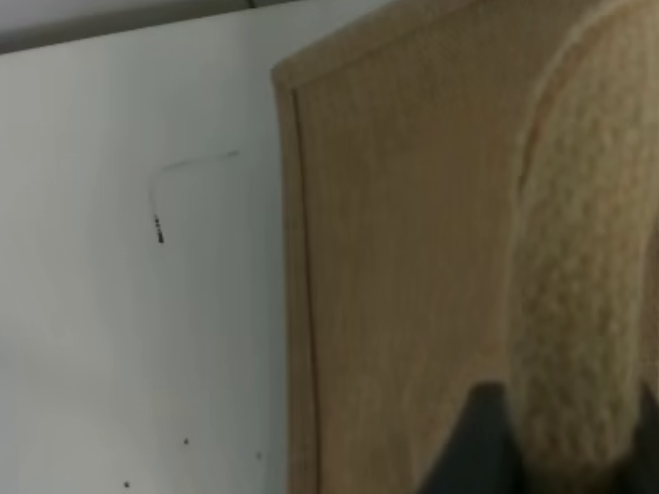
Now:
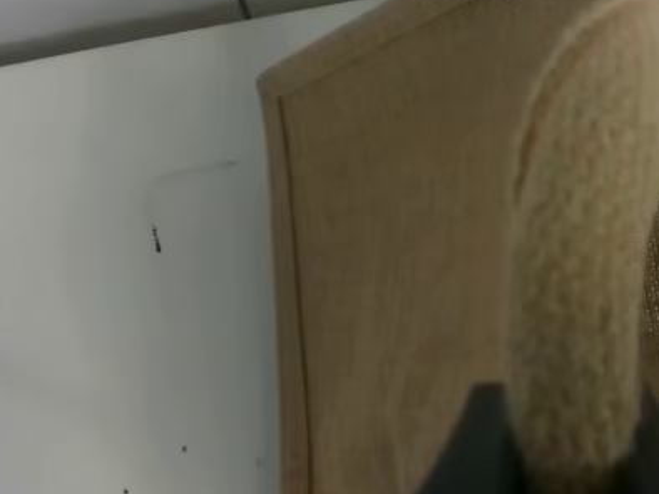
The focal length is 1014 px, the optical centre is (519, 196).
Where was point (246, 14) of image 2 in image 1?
[251, 2]
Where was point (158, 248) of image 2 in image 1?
[160, 239]
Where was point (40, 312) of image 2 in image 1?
[43, 303]
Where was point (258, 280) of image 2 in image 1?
[262, 273]
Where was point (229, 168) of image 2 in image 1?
[234, 159]
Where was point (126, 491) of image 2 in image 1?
[126, 484]
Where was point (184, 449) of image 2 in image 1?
[187, 443]
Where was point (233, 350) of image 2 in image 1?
[237, 344]
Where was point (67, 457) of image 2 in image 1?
[69, 450]
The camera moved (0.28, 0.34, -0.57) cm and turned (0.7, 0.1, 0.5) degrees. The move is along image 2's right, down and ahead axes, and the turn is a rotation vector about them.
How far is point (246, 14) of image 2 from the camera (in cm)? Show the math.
Match in image 1: (251, 2)
Lens distortion: small
Without the rotation = (251, 2) rotated by (-0.7, -0.1, -0.5) degrees = (248, 17)
Disparity in y = 17 - 14 = 3 px, too small to triangulate
Depth by eye ≈ 56.6 cm
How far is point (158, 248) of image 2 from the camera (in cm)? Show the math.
Match in image 1: (160, 239)
Lens distortion: small
Without the rotation = (160, 239) rotated by (-0.7, -0.1, -0.5) degrees = (158, 255)
Disparity in y = 255 - 248 = 7 px, too small to triangulate
Depth by eye ≈ 51.3 cm
